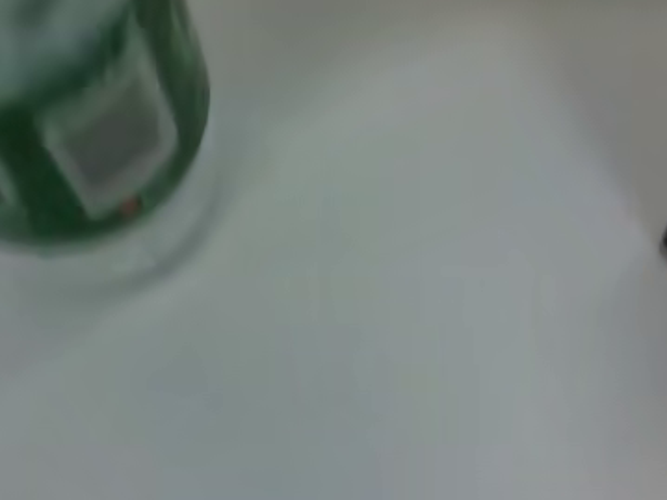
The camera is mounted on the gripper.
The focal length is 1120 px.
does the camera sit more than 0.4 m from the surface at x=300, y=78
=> no
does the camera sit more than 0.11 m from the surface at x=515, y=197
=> yes
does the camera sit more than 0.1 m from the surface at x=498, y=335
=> yes
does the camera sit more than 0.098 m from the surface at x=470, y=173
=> yes
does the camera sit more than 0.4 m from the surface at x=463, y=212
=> no
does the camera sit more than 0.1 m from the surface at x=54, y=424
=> yes
